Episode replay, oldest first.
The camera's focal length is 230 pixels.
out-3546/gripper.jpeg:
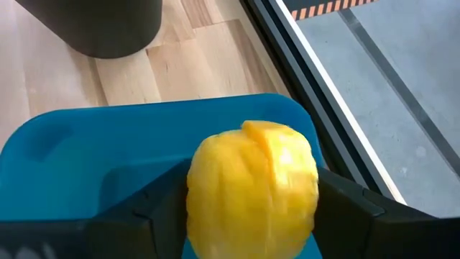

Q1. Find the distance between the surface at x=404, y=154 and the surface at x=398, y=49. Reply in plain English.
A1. They're about 25.9 inches apart.

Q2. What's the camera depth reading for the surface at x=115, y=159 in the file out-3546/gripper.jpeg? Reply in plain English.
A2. I'd say 5.6 inches.

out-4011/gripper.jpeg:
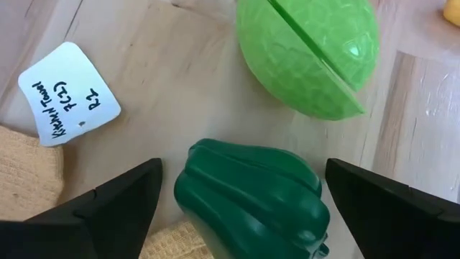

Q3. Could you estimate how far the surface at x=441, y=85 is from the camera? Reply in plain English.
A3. 4.7 inches from the camera.

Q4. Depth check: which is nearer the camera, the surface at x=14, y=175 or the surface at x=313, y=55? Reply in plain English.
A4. Looks like the surface at x=313, y=55.

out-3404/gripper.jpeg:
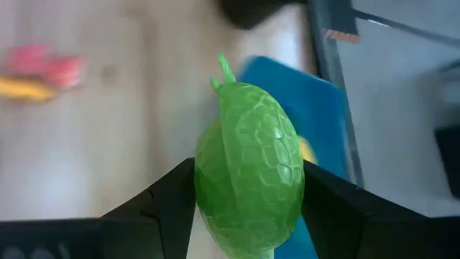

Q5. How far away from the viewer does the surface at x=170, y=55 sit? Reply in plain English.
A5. It's 10.2 inches away.

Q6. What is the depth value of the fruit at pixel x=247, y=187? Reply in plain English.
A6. That's 3.0 inches.

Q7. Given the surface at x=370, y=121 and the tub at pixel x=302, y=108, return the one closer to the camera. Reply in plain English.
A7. That would be the tub at pixel x=302, y=108.

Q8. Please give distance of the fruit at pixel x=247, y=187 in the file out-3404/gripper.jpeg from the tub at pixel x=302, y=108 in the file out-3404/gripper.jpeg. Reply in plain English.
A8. Somewhere around 10.0 inches.

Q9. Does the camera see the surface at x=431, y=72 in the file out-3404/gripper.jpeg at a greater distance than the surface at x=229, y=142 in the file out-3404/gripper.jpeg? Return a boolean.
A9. true

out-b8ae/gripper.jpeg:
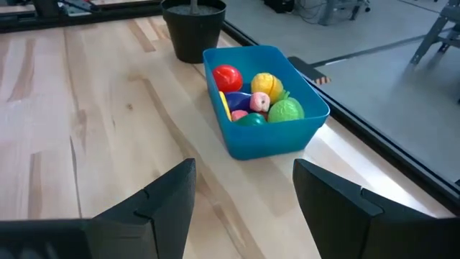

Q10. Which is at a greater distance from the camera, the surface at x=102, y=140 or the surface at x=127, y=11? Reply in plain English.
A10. The surface at x=127, y=11 is further.

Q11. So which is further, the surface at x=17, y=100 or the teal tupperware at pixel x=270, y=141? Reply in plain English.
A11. Looks like the surface at x=17, y=100.

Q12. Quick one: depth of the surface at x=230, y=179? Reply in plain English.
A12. About 10.9 inches from the camera.

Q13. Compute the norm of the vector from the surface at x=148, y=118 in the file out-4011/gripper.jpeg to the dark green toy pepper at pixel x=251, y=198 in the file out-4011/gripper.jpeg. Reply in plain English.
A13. Around 2.6 inches, point to point.

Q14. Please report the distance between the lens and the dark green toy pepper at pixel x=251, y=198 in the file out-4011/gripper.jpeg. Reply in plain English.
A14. Around 3.0 inches.

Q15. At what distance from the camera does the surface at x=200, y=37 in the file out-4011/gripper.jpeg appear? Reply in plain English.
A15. Close to 4.7 inches.

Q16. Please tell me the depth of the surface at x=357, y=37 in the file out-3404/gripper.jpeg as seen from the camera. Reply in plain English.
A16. About 68.8 inches.

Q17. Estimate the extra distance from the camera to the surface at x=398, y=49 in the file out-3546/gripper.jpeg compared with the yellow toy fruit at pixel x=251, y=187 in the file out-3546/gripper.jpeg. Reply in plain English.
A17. 50.9 inches, approximately.

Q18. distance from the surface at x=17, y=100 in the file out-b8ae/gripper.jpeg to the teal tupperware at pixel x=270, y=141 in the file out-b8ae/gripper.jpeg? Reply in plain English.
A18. About 15.0 inches.

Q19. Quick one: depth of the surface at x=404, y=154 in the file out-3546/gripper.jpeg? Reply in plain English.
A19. Roughly 44.5 inches.

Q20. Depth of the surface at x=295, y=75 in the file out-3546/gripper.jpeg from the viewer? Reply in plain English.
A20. That's 6.9 inches.

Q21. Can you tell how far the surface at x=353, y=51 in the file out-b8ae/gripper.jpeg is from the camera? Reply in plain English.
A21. Around 96.5 inches.

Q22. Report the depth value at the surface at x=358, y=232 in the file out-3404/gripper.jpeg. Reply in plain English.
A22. Roughly 2.5 inches from the viewpoint.

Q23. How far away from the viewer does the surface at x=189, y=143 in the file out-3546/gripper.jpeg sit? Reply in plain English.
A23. It's roughly 5.5 inches from the lens.

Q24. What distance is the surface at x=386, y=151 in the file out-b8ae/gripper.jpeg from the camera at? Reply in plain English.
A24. Looks like 12.3 inches.

